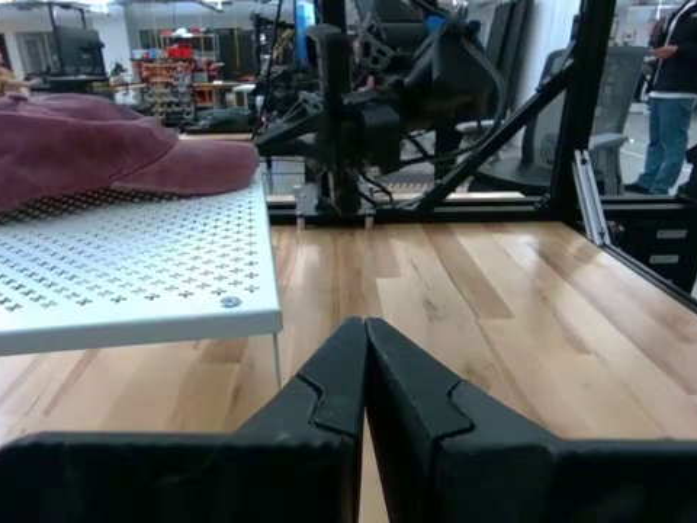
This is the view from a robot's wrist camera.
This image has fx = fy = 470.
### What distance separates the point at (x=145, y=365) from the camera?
around 390 mm

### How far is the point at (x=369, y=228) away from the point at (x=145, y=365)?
around 406 mm

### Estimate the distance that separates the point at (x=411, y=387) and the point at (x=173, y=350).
around 382 mm

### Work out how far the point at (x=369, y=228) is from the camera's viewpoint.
around 713 mm

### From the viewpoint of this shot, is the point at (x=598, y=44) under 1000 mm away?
yes

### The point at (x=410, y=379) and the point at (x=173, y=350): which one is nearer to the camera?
the point at (x=410, y=379)

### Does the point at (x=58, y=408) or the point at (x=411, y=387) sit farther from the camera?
the point at (x=58, y=408)

